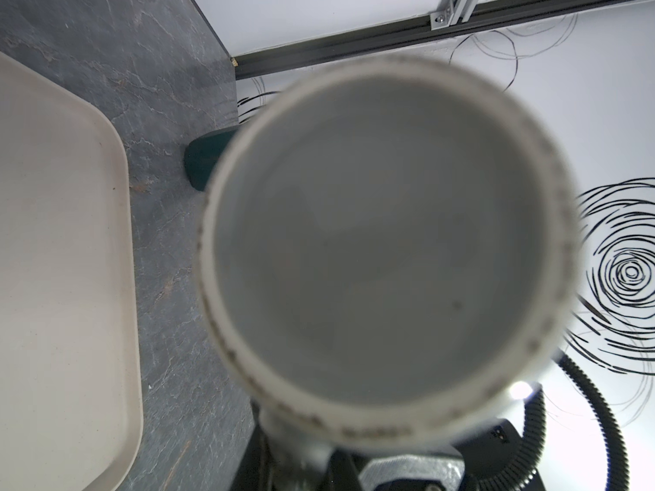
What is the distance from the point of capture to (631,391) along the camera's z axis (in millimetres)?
560

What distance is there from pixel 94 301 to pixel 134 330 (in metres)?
0.039

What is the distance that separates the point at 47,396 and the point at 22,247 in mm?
89

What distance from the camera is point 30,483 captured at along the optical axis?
0.150 m

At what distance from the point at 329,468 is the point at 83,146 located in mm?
260

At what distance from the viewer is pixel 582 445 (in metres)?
0.563

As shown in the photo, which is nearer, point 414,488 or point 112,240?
point 414,488

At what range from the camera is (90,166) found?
0.208m

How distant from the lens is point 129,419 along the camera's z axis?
222 mm

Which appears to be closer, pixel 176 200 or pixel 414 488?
pixel 414 488

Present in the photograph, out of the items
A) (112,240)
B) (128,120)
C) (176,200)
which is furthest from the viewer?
(176,200)

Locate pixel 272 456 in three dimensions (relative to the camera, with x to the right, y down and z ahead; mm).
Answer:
(-13, 45, 63)

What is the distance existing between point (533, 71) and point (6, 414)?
2.639ft

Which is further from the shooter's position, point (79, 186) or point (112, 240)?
point (112, 240)

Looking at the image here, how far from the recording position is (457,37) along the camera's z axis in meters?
0.591

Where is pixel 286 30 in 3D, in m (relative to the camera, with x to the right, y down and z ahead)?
(-0.079, -0.376, 0.546)

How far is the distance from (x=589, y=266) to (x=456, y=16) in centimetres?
47.6

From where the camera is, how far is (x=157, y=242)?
0.285 m

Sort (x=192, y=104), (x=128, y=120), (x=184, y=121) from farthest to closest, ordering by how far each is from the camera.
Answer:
(x=192, y=104), (x=184, y=121), (x=128, y=120)

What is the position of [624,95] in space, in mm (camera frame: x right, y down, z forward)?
(513, -245, 570)

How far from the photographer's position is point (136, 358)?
0.744ft

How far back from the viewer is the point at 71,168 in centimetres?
19.2

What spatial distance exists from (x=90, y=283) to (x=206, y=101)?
320 mm
